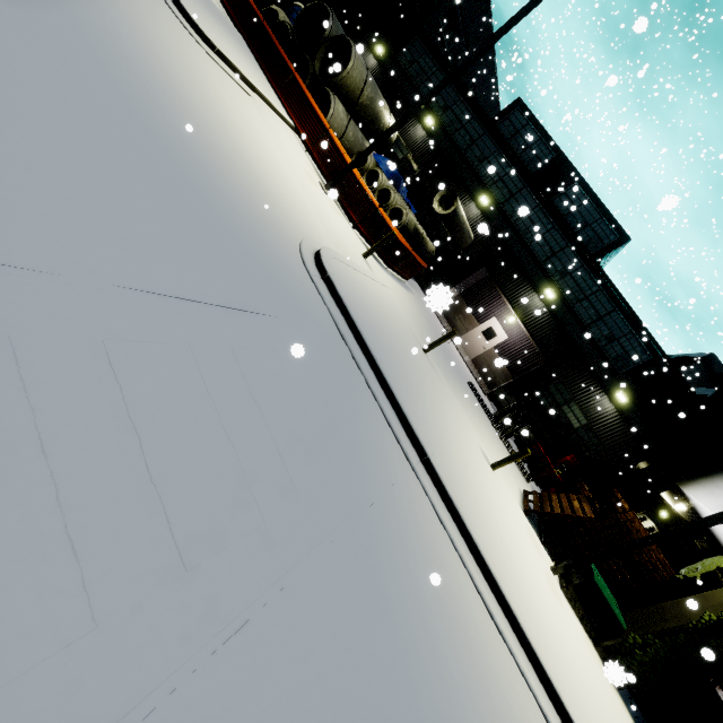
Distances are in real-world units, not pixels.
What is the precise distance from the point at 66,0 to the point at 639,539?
15629mm

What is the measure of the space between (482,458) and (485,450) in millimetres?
891

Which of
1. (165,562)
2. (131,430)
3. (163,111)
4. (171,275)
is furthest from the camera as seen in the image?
(163,111)

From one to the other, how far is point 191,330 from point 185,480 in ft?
5.31

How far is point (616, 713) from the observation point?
800 cm

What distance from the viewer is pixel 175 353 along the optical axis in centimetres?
343

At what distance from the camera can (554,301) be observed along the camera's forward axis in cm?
1831

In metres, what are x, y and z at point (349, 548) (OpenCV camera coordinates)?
(-0.13, 2.07, 3.99)

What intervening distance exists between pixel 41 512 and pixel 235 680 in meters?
1.62

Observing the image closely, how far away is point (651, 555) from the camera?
10.3m

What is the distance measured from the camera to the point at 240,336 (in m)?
4.41

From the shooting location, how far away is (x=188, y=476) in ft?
9.43

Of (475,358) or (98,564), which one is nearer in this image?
(98,564)

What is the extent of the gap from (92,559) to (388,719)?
2.93 metres

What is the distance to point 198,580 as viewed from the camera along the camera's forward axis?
251cm

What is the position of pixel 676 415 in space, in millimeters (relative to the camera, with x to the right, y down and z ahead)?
(14197, 2421, 16312)

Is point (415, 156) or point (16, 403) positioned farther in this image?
point (415, 156)

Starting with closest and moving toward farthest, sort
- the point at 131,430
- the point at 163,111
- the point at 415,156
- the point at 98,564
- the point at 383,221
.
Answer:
the point at 98,564 < the point at 131,430 < the point at 163,111 < the point at 383,221 < the point at 415,156

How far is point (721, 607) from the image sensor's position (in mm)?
8648

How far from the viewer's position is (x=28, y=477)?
206cm

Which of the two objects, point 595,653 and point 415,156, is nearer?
point 595,653

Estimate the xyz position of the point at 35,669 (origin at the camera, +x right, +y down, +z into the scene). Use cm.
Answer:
(-155, 146, 172)

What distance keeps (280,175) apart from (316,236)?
2023 mm
